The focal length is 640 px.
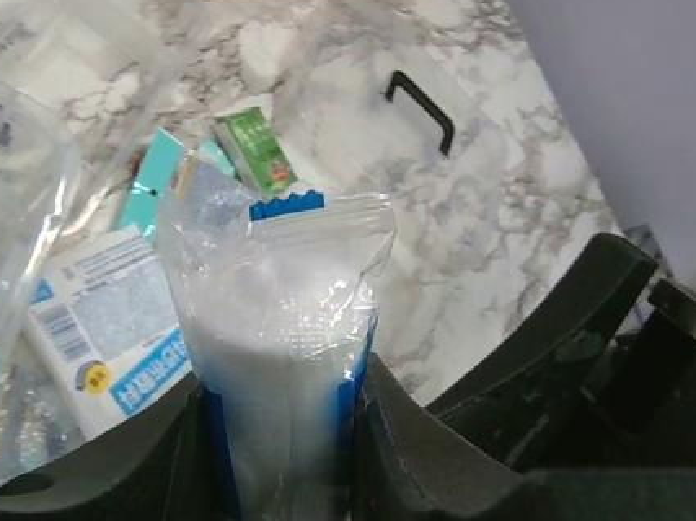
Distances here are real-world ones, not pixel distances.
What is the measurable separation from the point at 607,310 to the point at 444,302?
1.105ft

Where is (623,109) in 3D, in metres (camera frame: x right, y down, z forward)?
(0.317, -0.174, 0.755)

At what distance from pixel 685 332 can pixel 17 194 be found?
31.2 cm

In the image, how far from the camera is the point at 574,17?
74.8 cm

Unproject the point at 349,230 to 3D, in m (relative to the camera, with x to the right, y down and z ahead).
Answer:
(0.000, -0.006, 0.121)

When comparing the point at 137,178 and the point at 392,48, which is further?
the point at 392,48

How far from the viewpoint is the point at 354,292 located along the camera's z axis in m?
0.114

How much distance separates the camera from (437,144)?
0.585 metres

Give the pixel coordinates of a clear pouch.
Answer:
[277, 375]

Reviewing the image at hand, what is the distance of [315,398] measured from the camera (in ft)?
0.367

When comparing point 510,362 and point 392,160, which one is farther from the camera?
point 392,160

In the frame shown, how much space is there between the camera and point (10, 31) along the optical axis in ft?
1.160

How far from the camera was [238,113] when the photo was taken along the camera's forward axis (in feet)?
1.380

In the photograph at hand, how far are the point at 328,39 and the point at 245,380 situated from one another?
1.527 feet

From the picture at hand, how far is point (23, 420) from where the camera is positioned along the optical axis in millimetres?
295

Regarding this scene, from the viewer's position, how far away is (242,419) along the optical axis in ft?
0.372

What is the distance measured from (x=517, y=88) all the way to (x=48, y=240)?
59.9 centimetres

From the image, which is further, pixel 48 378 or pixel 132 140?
pixel 132 140
